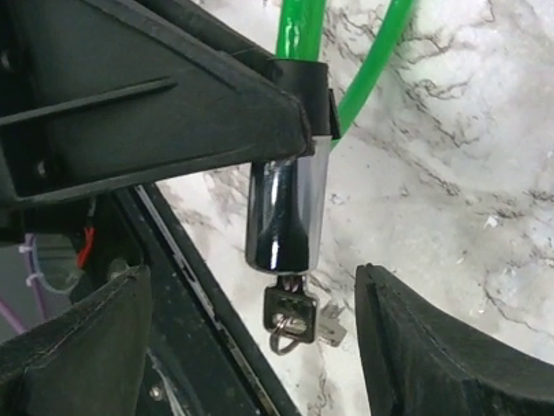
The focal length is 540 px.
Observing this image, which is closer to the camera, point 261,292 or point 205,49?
point 205,49

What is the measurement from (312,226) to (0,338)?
1.792ft

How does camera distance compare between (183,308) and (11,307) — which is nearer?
(183,308)

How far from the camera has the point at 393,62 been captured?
0.322m

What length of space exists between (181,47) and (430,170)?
0.683ft

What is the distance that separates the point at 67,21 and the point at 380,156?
0.725 feet

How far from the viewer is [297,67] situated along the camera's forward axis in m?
0.136

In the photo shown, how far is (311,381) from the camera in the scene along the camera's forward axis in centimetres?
34.9

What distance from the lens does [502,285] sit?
0.281 m

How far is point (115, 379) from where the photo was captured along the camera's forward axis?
0.362 feet

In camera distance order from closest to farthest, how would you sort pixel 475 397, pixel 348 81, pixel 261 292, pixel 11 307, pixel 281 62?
pixel 475 397
pixel 281 62
pixel 348 81
pixel 261 292
pixel 11 307

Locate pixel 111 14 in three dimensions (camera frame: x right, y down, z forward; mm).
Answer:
(-41, -48, 131)

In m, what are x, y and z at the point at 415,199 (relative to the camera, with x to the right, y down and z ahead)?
(0.080, -0.005, 0.312)

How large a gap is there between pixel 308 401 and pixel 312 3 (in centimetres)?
27.8

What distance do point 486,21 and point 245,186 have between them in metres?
0.188

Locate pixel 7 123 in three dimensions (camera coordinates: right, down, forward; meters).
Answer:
(-0.070, -0.022, 0.138)

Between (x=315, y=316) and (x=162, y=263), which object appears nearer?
(x=315, y=316)

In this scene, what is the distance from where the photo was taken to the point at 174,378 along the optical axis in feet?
1.379

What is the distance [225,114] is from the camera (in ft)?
0.440

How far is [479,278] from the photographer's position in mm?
289

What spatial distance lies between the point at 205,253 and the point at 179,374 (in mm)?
98

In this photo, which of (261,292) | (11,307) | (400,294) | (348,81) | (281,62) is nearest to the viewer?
(400,294)

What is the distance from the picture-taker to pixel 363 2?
0.336 meters
